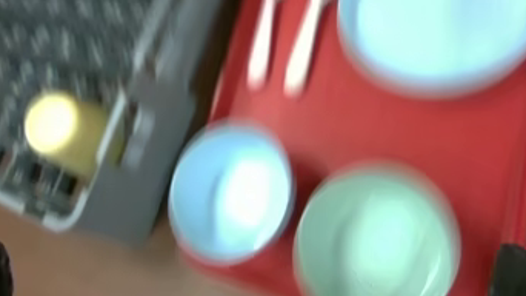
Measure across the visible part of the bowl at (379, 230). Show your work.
Physical size ≈ 12.0 cm
Edge pixels: (296, 252), (459, 252)
Size in pixels = 459 - 296 = 163 px
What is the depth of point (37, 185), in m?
0.594
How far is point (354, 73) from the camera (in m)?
0.482
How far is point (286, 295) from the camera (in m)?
0.425
